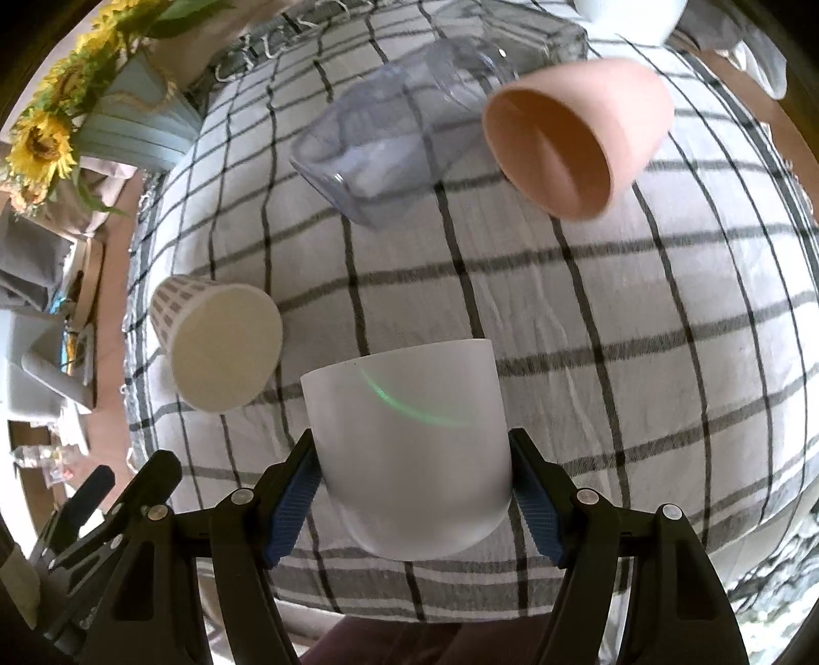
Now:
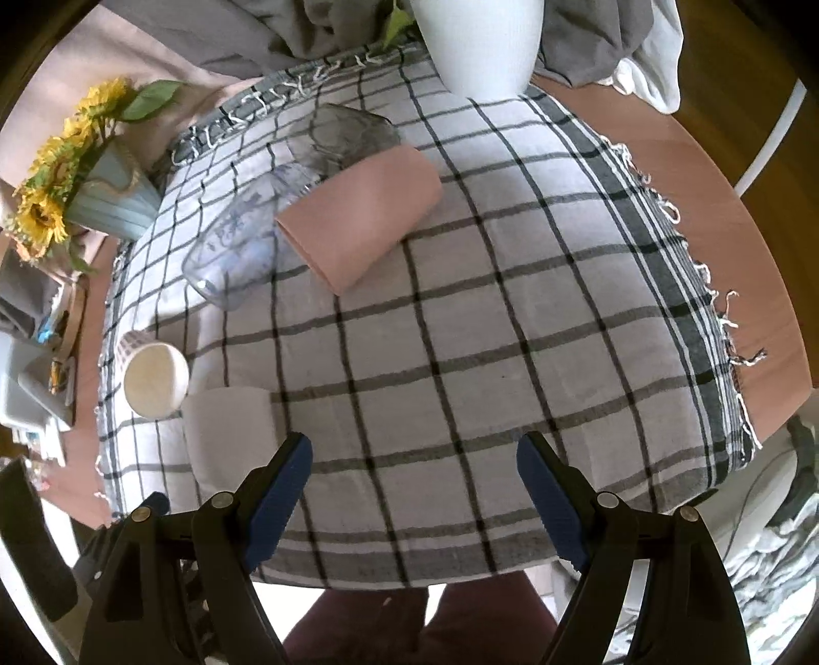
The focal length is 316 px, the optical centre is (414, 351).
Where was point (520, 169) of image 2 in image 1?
[702, 122]
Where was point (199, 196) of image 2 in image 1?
[267, 102]
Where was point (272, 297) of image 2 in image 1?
[443, 216]
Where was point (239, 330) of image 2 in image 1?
[382, 263]
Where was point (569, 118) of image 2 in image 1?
[719, 83]
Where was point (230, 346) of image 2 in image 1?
[365, 288]
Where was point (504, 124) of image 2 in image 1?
[667, 70]
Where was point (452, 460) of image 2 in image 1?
[698, 445]
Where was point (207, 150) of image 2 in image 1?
[265, 61]
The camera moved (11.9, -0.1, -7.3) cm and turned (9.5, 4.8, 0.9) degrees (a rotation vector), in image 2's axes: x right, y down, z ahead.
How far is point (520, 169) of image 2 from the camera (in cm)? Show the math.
Match in image 1: (702, 122)
Lens distortion: too large to triangulate
Estimated depth ≈ 23.1 cm
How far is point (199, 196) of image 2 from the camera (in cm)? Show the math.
Match in image 1: (267, 102)
Lens distortion: too large to triangulate
Estimated depth ≈ 32.0 cm
